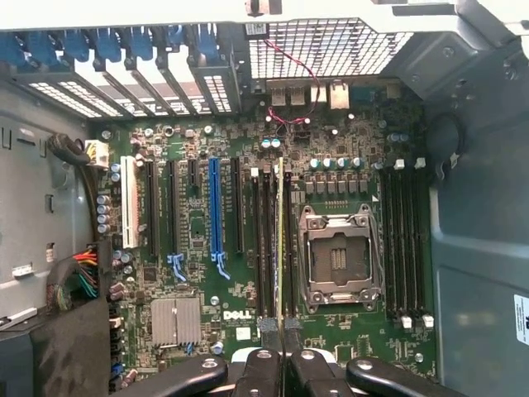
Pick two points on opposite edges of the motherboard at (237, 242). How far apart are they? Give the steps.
Physical size: about 30.5 cm
Edge pixels: (114, 251), (428, 230)
Size in pixels = sqrt((428 - 114)^2 + (251 - 230)^2) = 315 px
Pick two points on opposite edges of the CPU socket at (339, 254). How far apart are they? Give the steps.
Physical size: about 8.3 cm
Edge pixels: (337, 215), (342, 302)
Size in pixels = sqrt((342 - 337)^2 + (302 - 215)^2) = 87 px
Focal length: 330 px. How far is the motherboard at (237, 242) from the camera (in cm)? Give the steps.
Depth = focal length * physical size / size in pixels = 330 * 30.5 / 315 = 32.0 cm
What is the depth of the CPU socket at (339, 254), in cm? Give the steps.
Depth = focal length * physical size / size in pixels = 330 * 8.3 / 87 = 31.5 cm
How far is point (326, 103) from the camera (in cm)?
29.8
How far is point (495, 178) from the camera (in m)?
0.232
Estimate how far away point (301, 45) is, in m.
0.225
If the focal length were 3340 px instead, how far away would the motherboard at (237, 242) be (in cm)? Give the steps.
Depth = focal length * physical size / size in pixels = 3340 * 30.5 / 315 = 323.4 cm
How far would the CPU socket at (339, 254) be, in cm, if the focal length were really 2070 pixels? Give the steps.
Depth = focal length * physical size / size in pixels = 2070 * 8.3 / 87 = 197.5 cm
